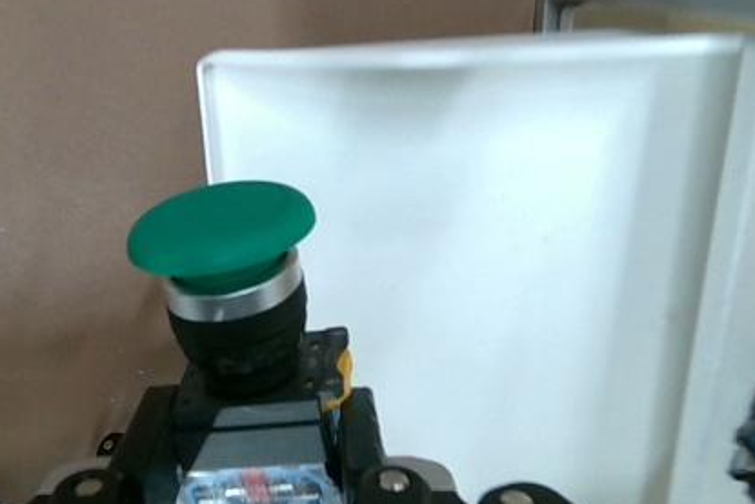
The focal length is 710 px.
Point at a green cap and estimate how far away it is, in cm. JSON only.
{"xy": [221, 237], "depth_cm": 14.1}
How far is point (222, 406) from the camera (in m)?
0.143
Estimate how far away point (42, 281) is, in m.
0.371
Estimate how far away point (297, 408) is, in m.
0.140
